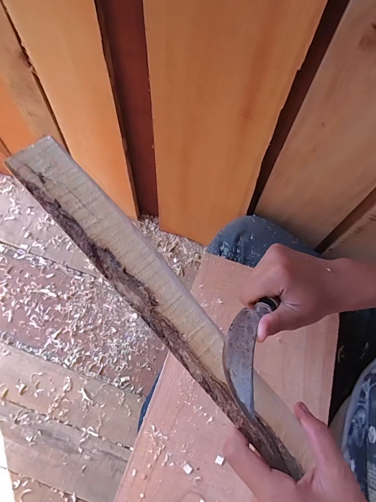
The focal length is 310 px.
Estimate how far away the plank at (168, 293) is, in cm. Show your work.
Opposite edges: (28, 147), (308, 466)
Physical size ≈ 31.9 cm
Size in pixels = √((308 − 28)² + (466 − 147)²) = 424 px
Depth = focal length × physical size / size in pixels = 310 × 31.9 / 424 = 23.3 cm
